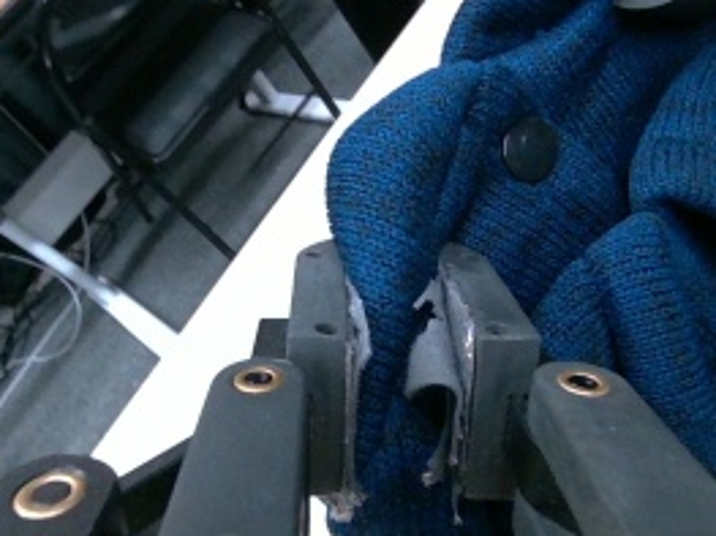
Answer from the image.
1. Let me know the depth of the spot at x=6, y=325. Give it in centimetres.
197.5 cm.
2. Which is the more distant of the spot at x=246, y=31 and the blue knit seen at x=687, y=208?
The spot at x=246, y=31.
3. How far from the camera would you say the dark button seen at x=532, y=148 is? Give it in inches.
4.2 in.
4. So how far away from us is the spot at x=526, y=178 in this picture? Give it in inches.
4.0 in.
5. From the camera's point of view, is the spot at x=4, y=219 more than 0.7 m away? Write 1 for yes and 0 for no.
1
